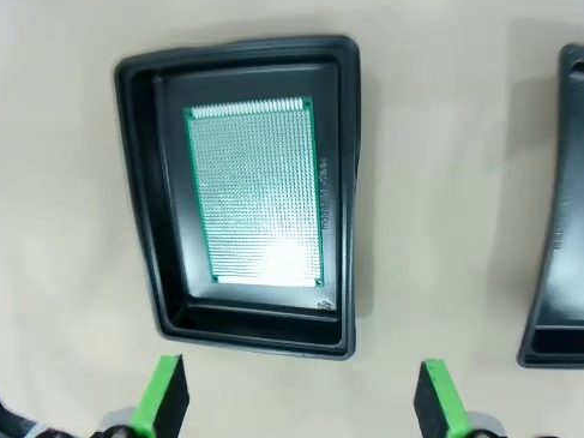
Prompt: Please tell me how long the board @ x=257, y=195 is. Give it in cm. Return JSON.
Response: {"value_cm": 12.1}

